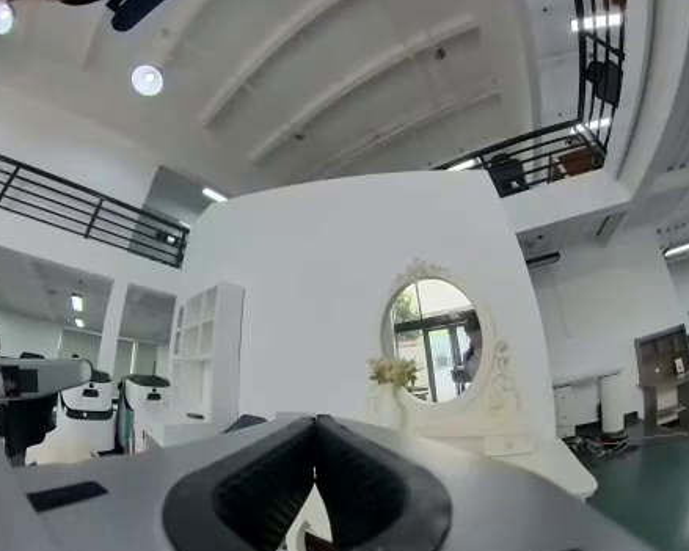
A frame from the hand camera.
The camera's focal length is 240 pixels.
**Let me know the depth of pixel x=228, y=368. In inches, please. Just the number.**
64.6

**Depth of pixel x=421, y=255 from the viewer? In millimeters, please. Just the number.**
1175

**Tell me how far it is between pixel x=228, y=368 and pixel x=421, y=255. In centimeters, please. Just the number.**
159.8

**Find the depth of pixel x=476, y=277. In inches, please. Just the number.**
39.3

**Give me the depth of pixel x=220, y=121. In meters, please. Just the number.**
4.280

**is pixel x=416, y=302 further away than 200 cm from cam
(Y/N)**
N

